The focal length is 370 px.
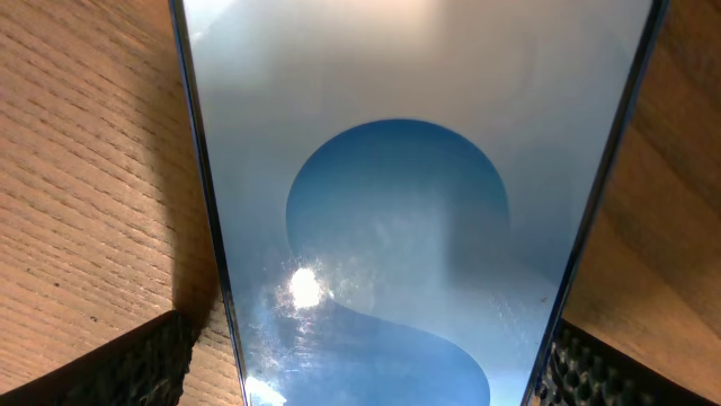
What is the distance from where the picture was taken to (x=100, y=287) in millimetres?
93

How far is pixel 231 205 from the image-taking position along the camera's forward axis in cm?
7.6

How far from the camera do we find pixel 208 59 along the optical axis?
0.209 feet

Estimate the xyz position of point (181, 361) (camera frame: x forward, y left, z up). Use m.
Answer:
(0.092, 0.046, -0.040)

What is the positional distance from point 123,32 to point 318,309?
0.222 feet

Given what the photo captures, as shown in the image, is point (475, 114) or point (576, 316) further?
point (576, 316)

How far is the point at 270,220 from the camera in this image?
76mm

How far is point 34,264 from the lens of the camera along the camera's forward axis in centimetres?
9.0

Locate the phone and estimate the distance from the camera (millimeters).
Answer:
(406, 226), 74 millimeters

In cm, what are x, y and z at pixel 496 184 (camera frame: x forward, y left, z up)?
(7.0, -2.6, 0.4)

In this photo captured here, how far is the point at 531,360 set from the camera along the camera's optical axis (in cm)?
8.9

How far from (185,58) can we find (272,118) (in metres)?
0.020

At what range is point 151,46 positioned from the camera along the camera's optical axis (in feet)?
0.223

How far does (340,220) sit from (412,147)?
0.067 ft

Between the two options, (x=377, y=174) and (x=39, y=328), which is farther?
(x=39, y=328)

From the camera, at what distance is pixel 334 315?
0.084 metres

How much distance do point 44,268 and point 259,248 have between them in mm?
59
